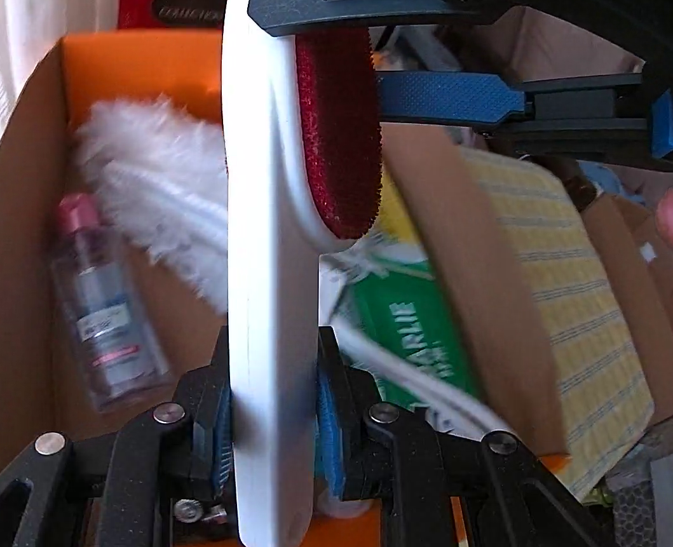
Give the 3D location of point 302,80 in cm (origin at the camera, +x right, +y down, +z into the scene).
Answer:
(-0.7, -4.3, 8.0)

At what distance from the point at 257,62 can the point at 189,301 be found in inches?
6.76

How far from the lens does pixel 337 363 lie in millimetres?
102

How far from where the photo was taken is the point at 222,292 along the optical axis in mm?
208

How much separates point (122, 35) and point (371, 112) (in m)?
0.186

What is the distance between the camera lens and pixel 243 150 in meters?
0.081

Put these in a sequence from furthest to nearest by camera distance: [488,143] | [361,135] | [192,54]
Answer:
[488,143], [192,54], [361,135]

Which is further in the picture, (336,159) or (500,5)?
(336,159)

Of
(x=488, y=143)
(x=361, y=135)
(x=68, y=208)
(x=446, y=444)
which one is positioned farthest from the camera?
(x=488, y=143)

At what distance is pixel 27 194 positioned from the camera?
15.1cm

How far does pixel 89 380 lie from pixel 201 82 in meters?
0.204

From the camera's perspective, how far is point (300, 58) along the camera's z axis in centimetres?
7.9

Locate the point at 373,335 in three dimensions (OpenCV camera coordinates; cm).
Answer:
(2.0, 3.3, 20.6)

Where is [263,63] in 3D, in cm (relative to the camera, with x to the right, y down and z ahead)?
(-1.5, -4.7, 7.7)

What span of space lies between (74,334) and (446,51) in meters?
1.123

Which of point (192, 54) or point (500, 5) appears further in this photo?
point (192, 54)

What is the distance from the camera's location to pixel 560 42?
825mm

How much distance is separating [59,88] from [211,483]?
0.248m

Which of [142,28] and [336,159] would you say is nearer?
[336,159]

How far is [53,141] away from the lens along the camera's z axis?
0.619 feet

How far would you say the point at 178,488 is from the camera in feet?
0.218

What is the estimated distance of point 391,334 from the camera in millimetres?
209

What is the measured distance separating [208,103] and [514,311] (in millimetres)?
246
